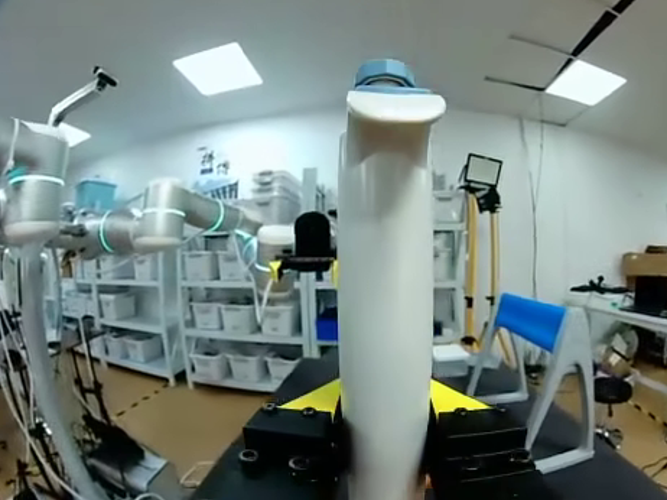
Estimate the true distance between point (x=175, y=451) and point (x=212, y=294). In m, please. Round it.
1.7
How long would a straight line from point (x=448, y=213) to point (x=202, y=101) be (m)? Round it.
2.5
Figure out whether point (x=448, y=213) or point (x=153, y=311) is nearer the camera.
point (x=448, y=213)
